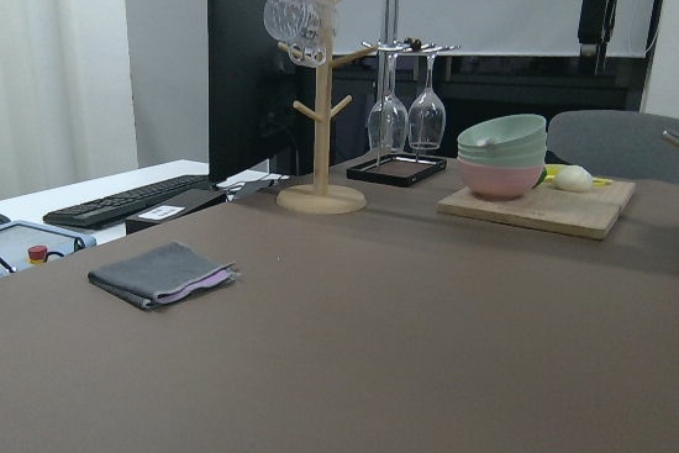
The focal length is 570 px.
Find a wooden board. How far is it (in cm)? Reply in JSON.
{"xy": [548, 209], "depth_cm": 94.6}
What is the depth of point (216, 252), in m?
0.84
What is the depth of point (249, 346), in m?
0.58
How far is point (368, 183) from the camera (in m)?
1.25
